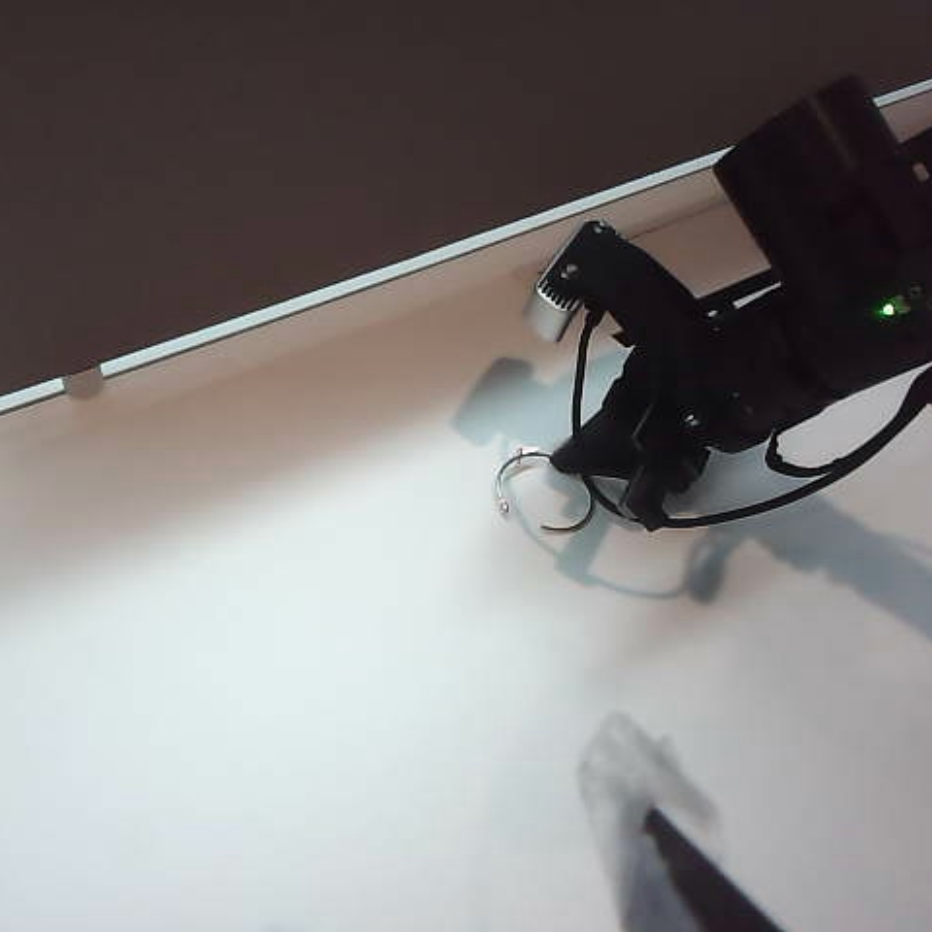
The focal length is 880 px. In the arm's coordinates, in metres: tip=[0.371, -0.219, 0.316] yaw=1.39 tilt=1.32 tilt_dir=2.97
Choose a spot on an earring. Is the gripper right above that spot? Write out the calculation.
Earring: at (509, 480)
Going straight down, the gripper lands: below the picture
Gap right in the picture ≈ 0.087 m
Gap up in the picture ≈ 0.315 m
Picture right, in the arm's axes = (cos(yaw), sin(yaw)) = (cos(1.39), sin(1.39)) = (0.180, 0.984)
Picture up, in the arm's axes = (-sin(yaw), cos(yaw)) = (-0.984, 0.180)
Move = gap right * picture right + gap up * picture up = 0.087 * (0.180, 0.984) + 0.315 * (-0.984, 0.180) = (-0.294, 0.142) m
Goal = tip + move = (0.371, -0.219) + (-0.294, 0.142) = (0.077, -0.077) m
Length of the move = sqrt((-0.294)^2 + 0.142^2) = 0.326 m
Lined up (within 0.02 m)? 0.326 >= 0.02, so no
